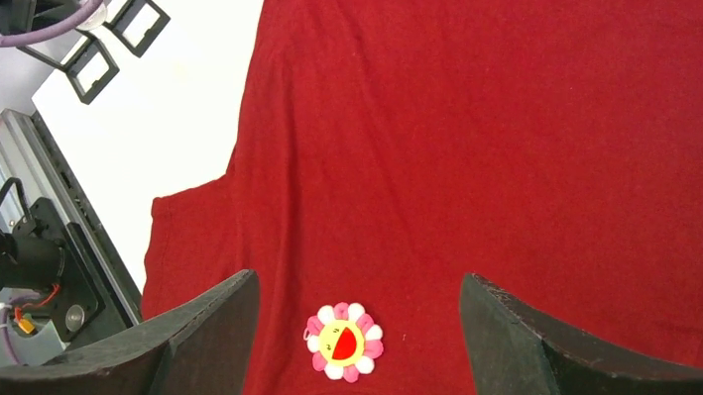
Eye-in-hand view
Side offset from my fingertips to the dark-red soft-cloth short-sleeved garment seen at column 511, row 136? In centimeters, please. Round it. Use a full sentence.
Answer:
The left/right gap between the gripper fingers and the dark-red soft-cloth short-sleeved garment seen at column 511, row 136 measures 13 centimeters to the right.
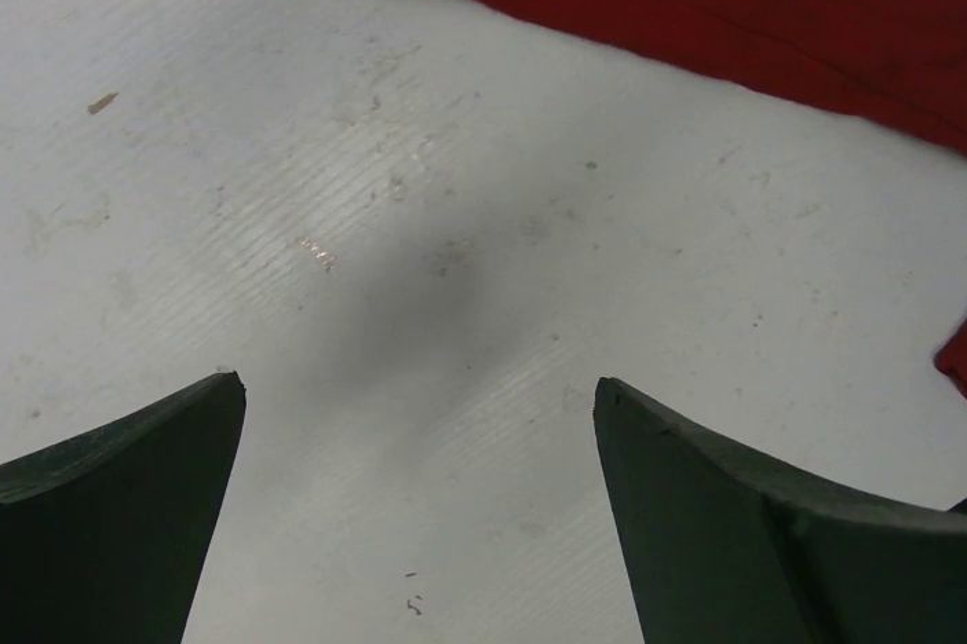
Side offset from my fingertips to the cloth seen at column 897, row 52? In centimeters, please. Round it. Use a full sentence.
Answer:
The left/right gap between the gripper fingers and the cloth seen at column 897, row 52 measures 18 centimeters to the right.
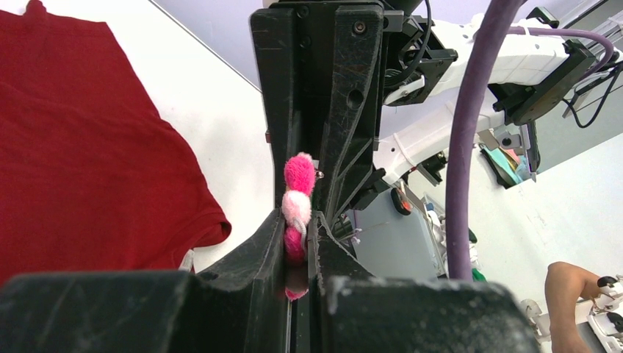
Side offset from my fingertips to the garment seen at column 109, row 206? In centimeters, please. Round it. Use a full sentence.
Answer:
The left/right gap between the gripper fingers and the garment seen at column 109, row 206 measures 20 centimeters to the left.
